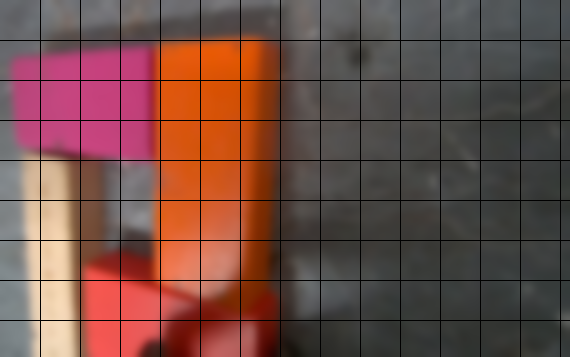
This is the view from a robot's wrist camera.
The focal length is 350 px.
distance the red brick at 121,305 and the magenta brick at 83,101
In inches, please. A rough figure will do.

2 inches

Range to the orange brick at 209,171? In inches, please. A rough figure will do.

3 inches

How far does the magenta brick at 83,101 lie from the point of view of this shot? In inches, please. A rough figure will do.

4 inches

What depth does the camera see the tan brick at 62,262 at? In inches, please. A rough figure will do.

4 inches

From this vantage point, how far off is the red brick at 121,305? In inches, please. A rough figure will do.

4 inches

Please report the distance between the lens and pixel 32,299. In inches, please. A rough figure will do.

4 inches

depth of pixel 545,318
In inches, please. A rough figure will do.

3 inches

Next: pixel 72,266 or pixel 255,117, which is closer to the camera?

pixel 255,117

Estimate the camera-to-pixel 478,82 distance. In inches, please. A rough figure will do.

3 inches

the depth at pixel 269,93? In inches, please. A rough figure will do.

3 inches

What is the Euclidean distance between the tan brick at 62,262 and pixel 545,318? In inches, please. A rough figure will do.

5 inches

